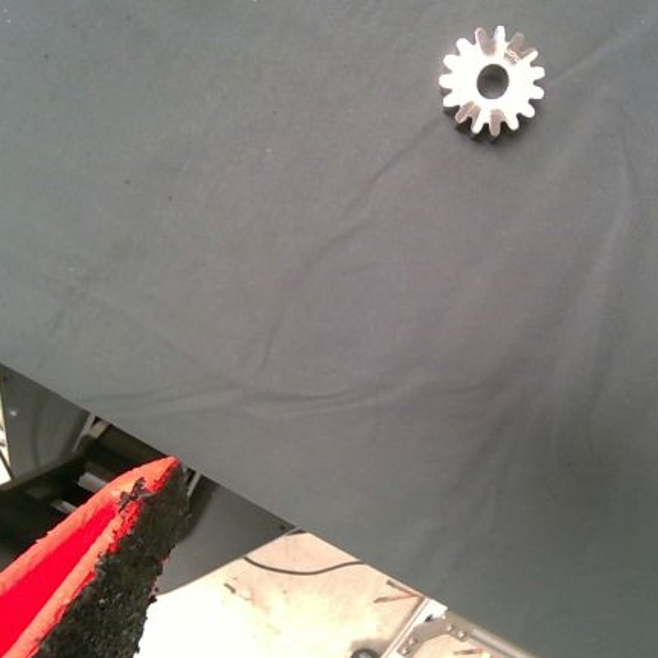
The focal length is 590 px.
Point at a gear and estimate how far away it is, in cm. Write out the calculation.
Position in the image: (489, 78)
Edges: (459, 40), (520, 116)
Size in pixels = √((520 − 459)² + (116 − 40)²) = 97 px
Physical size ≈ 4.9 cm
Distance = focal length × physical size ÷ size in pixels = 590 × 4.9 ÷ 97 = 29.8 cm
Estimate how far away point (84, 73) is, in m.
0.32
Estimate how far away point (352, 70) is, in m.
0.31
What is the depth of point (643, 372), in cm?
34.8
